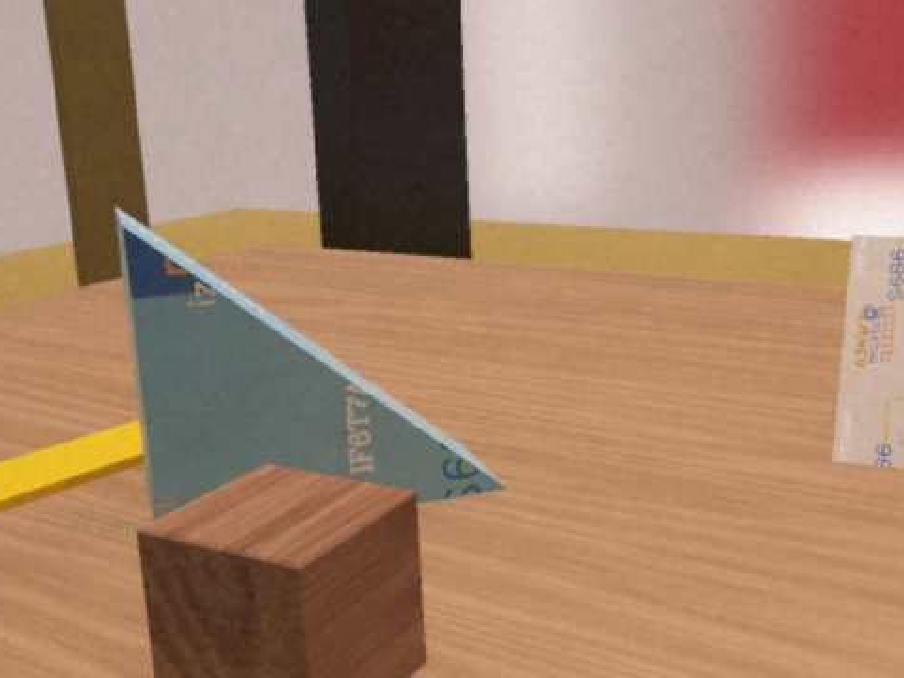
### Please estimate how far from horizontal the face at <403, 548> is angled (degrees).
Roughly 90°

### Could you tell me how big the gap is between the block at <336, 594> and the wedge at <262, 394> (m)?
Roughly 0.060 m

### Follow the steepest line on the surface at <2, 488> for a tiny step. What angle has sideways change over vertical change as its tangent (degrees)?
Roughly 89°

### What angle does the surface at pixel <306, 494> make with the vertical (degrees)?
Roughly 90°

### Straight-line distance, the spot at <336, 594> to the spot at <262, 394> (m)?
Roughly 0.112 m

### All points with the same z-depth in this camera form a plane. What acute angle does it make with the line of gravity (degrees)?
Roughly 14°

